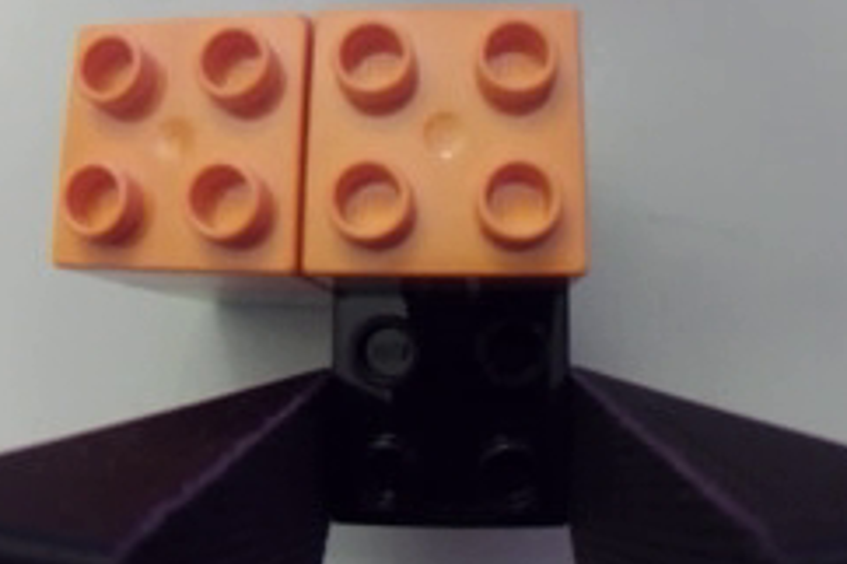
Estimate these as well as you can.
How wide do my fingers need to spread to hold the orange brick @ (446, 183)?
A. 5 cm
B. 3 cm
B. 3 cm

